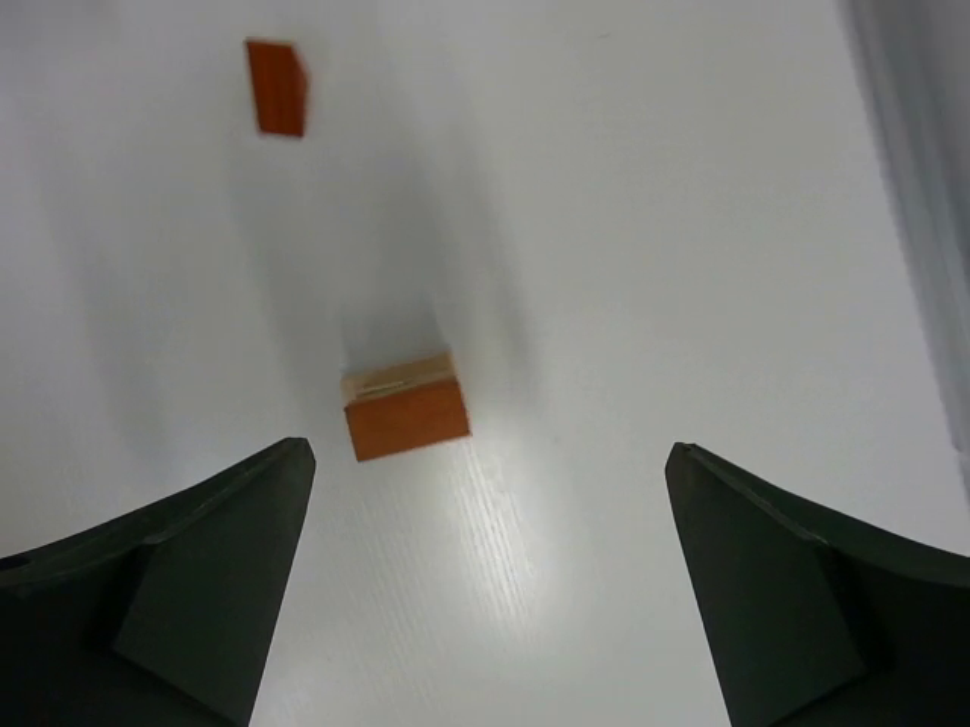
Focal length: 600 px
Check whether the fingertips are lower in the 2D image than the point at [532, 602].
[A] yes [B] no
B
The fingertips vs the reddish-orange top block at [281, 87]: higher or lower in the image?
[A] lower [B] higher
A
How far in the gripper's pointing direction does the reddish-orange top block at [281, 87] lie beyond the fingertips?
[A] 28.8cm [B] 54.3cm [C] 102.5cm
A
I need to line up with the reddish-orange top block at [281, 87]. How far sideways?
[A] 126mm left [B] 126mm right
A
